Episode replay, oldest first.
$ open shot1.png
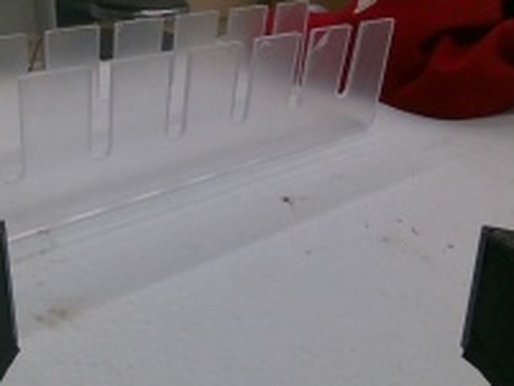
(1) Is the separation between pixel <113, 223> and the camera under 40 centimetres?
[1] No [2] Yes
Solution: [2] Yes
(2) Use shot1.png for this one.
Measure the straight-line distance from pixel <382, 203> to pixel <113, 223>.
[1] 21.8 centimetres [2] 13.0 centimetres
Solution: [2] 13.0 centimetres
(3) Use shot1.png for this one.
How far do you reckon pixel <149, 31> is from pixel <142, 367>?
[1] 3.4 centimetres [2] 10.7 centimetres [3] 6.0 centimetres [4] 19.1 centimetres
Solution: [4] 19.1 centimetres
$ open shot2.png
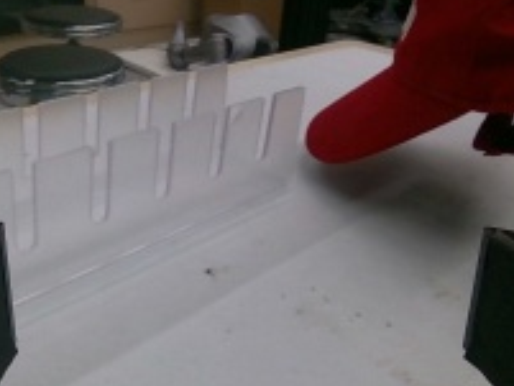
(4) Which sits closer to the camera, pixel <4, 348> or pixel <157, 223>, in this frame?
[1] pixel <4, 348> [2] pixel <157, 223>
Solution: [1] pixel <4, 348>
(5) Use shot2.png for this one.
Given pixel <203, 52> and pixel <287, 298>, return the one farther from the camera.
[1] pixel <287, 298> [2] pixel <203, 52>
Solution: [2] pixel <203, 52>
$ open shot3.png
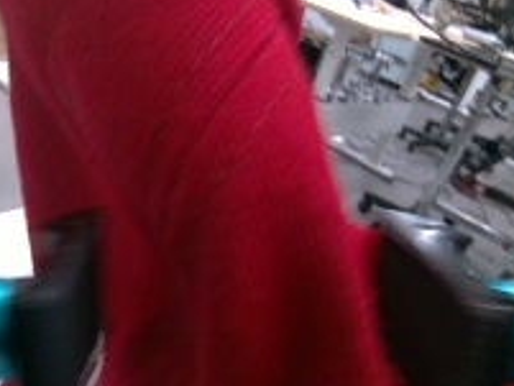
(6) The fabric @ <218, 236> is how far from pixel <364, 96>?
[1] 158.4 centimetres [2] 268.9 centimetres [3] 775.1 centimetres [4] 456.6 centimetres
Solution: [2] 268.9 centimetres
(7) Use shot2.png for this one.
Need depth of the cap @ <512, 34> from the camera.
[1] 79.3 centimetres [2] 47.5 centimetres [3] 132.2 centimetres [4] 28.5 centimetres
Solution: [4] 28.5 centimetres
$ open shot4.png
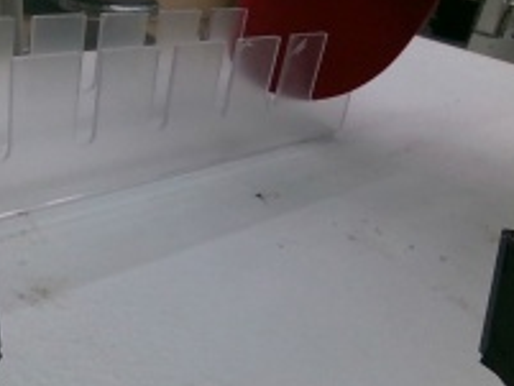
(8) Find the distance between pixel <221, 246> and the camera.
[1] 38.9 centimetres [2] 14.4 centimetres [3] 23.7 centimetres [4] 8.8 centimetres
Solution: [3] 23.7 centimetres
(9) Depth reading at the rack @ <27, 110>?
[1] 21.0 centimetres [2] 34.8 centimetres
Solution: [1] 21.0 centimetres
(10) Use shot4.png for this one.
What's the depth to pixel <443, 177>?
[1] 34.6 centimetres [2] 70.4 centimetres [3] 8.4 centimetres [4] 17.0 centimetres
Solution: [1] 34.6 centimetres
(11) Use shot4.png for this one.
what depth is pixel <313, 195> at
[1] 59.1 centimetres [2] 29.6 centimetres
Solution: [2] 29.6 centimetres
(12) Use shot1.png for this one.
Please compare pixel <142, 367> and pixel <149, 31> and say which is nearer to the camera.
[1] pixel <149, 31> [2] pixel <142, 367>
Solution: [2] pixel <142, 367>
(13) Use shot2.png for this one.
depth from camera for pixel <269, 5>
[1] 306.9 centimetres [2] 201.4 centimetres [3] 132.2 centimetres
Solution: [1] 306.9 centimetres
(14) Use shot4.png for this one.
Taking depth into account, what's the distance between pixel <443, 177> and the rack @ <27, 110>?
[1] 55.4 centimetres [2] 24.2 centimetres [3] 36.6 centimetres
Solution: [2] 24.2 centimetres
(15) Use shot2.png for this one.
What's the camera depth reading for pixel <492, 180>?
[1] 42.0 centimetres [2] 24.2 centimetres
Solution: [1] 42.0 centimetres
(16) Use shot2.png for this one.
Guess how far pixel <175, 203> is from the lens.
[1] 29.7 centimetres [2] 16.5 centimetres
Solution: [1] 29.7 centimetres
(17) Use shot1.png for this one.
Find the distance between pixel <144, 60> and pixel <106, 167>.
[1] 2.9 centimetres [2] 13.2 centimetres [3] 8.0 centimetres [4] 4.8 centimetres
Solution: [4] 4.8 centimetres
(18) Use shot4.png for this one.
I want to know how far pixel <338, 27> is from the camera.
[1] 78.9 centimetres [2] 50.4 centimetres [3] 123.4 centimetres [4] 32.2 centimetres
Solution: [4] 32.2 centimetres
